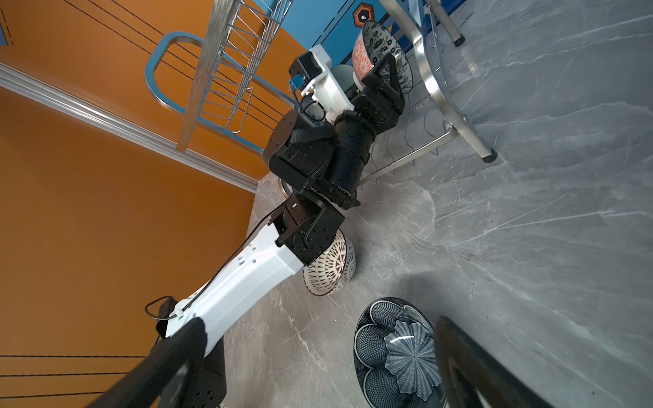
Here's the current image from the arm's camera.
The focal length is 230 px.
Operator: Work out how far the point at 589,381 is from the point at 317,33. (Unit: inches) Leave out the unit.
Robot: 25
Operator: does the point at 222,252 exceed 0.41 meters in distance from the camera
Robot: Yes.
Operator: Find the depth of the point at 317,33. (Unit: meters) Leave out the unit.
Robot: 0.52
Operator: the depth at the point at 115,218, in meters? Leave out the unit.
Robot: 0.71
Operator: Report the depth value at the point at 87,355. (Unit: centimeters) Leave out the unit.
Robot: 60
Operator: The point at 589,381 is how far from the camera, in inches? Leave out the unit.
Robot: 7
